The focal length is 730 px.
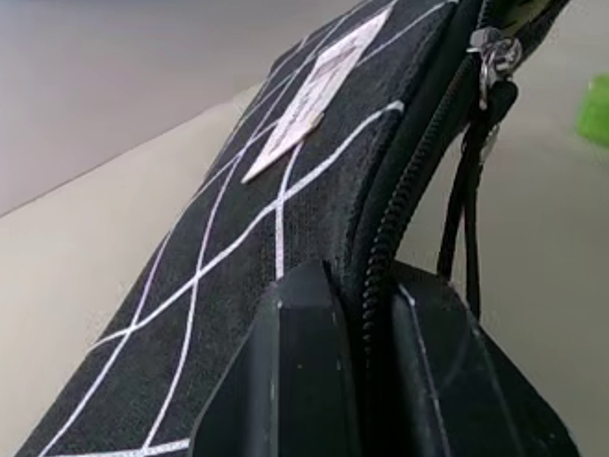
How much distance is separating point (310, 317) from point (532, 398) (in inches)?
0.91

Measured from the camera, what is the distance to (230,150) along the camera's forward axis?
8.83 inches

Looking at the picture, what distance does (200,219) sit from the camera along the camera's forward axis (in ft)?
0.621

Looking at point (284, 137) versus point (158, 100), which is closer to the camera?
point (284, 137)

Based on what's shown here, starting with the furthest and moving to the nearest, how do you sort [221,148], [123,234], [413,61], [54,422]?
[221,148] > [123,234] > [54,422] > [413,61]

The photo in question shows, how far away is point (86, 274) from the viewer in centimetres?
21.2

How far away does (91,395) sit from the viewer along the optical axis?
0.514ft

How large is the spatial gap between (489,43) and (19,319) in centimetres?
14.4

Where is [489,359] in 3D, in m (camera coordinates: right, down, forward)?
(0.018, 0.013, 0.071)

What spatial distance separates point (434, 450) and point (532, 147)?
23.7 centimetres

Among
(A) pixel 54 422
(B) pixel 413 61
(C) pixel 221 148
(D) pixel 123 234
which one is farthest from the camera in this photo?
(C) pixel 221 148

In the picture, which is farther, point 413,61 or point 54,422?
point 54,422

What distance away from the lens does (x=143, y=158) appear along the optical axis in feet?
0.856

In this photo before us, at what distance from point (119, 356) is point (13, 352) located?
4.2 cm

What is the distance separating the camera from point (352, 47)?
6.76 inches

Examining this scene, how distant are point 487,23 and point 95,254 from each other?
0.464 feet

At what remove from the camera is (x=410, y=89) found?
0.366ft

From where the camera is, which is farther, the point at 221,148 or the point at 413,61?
the point at 221,148

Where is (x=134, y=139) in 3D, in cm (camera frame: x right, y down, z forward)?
(-6.4, -3.3, 27.2)

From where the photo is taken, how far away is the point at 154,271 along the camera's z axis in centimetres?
19.0

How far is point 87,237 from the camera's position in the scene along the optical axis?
22.5 cm

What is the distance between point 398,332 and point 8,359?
138 mm

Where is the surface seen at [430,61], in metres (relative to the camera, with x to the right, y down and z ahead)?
(0.020, -0.026, 0.115)
